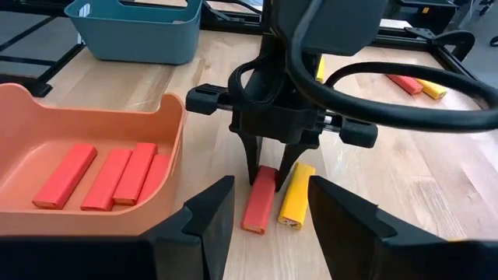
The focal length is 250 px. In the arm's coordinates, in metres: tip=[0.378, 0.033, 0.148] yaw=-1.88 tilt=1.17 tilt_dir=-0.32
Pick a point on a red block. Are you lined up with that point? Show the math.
Red block: at (50, 198)
Spot straight below the gripper: below the image
Offset right in the image ~ -0.201 m
Offset up in the image ~ 0.071 m
Image right, in the arm's axes = (cos(yaw), sin(yaw)) = (cos(-1.88), sin(-1.88)) = (-0.304, -0.953)
Image up, in the arm's axes = (-sin(yaw), cos(yaw)) = (0.953, -0.304)
Move = offset right * image right + offset up * image up = -0.201 * (-0.304, -0.953) + 0.071 * (0.953, -0.304) = (0.129, 0.170) m
Goal = tip + move = (0.378, 0.033) + (0.129, 0.170) = (0.507, 0.203) m
Length of the move = sqrt(0.129**2 + 0.170**2) = 0.213 m
Lined up (within 0.02 m)? 0.213 >= 0.02, so no
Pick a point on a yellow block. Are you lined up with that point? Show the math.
Yellow block: at (292, 211)
Spot straight below the gripper: below the image
Offset right in the image ~ 0.036 m
Offset up in the image ~ 0.070 m
Image right, in the arm's axes = (cos(yaw), sin(yaw)) = (cos(-1.88), sin(-1.88)) = (-0.304, -0.953)
Image up, in the arm's axes = (-sin(yaw), cos(yaw)) = (0.953, -0.304)
Move = offset right * image right + offset up * image up = 0.036 * (-0.304, -0.953) + 0.070 * (0.953, -0.304) = (0.056, -0.056) m
Goal = tip + move = (0.378, 0.033) + (0.056, -0.056) = (0.434, -0.023) m
Length of the move = sqrt(0.056**2 + (-0.056)**2) = 0.079 m
Lined up (within 0.02 m)? 0.079 >= 0.02, so no
